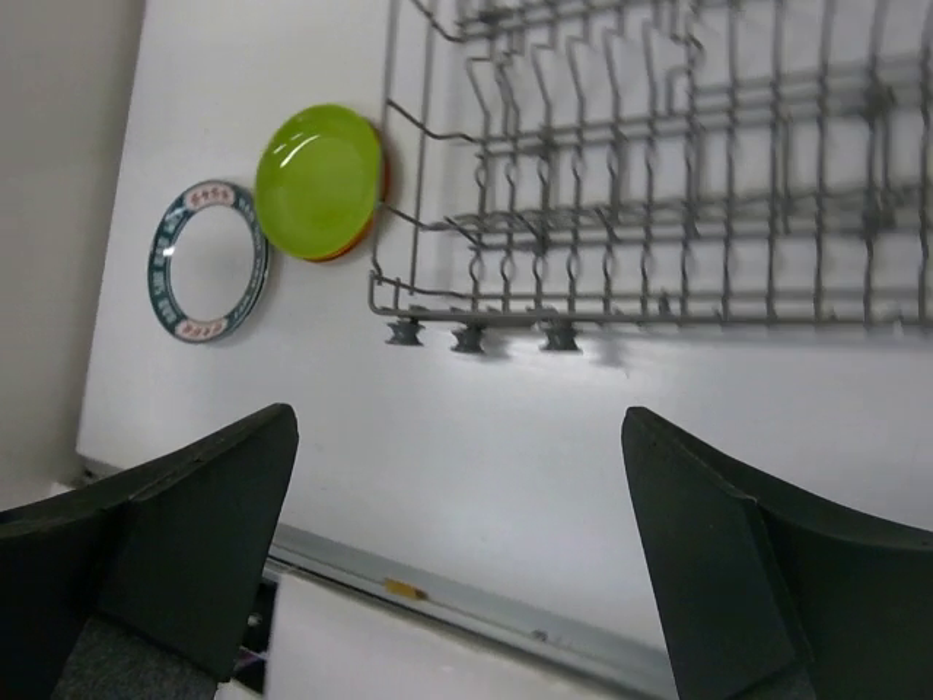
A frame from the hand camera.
1. Is the dish rack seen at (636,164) right of the gripper or left of it?
Right
2. Tool tip moves 20 cm along its heading. Still short of the dish rack afterwards?
Yep
